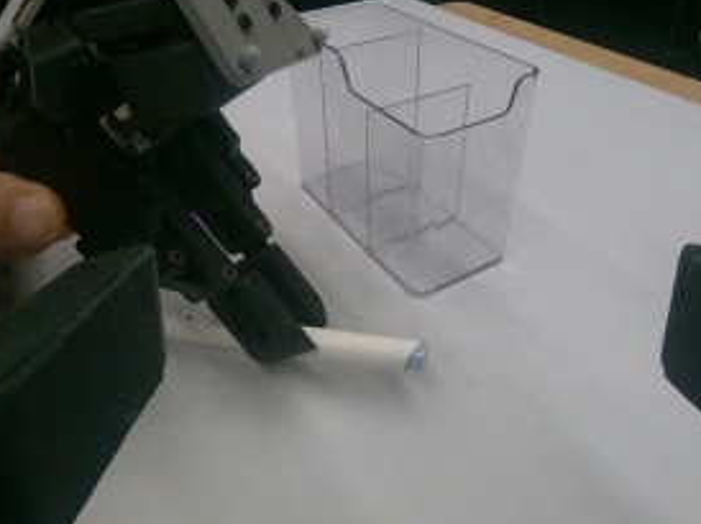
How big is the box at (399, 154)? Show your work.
Physical span: about 12.5 cm
Endpoints: (379, 262), (424, 23)
Span in pixels = sqrt((424 - 379)^2 + (262 - 23)^2) = 243 px
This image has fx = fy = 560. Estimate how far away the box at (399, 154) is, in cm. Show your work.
Depth = focal length * physical span / span in pixels = 560 * 12.5 / 243 = 28.8 cm
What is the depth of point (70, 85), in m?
0.161
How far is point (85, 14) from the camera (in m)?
0.157
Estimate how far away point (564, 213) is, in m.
0.325
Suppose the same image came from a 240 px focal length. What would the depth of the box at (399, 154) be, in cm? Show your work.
Depth = focal length * physical span / span in pixels = 240 * 12.5 / 243 = 12.3 cm
